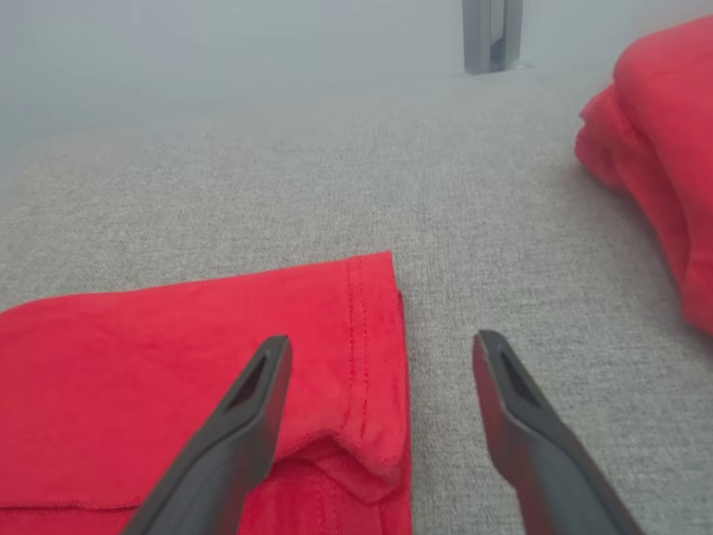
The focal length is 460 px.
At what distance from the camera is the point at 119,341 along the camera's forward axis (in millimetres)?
174

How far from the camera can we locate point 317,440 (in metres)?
0.13

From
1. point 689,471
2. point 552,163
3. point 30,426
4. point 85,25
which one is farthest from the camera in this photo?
point 85,25

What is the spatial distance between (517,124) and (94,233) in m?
0.24

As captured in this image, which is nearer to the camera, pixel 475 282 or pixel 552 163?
pixel 475 282

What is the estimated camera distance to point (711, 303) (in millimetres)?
136

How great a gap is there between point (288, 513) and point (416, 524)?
37 millimetres

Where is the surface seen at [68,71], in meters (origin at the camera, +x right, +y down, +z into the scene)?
(-0.397, -0.270, 0.663)

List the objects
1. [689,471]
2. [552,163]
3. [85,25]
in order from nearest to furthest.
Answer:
[689,471], [552,163], [85,25]

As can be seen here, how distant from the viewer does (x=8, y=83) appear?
26.98 inches

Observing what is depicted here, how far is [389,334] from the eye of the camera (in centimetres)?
15.5

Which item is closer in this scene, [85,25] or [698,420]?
[698,420]

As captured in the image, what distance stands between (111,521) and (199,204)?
176mm

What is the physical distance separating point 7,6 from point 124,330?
667mm

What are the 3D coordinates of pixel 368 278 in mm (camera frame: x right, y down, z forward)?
(5, 4, 175)

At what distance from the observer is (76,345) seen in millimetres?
176

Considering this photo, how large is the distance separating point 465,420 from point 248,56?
1.972 ft

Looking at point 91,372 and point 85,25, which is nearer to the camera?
point 91,372

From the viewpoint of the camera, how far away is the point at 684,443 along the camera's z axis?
5.07 inches

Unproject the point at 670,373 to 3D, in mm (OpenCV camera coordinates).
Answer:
(105, 35, 144)

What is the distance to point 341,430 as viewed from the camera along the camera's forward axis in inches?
4.97

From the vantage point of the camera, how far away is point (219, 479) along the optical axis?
72 mm

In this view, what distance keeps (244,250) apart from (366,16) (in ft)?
1.50
